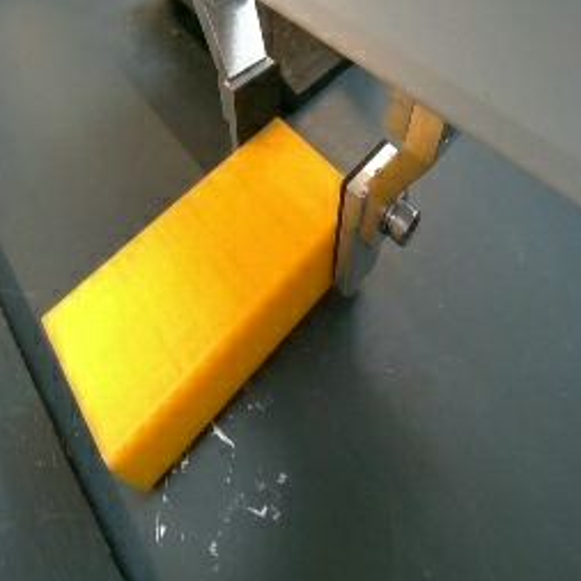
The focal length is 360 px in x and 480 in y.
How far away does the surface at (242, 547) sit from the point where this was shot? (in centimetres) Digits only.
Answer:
11.3
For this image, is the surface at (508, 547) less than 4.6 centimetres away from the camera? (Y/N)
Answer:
N
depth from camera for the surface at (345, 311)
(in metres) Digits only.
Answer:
0.145
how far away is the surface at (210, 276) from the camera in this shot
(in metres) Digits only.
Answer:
0.112
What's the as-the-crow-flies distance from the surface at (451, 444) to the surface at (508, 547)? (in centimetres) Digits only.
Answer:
2.7
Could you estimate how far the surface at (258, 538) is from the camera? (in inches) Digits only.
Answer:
4.5
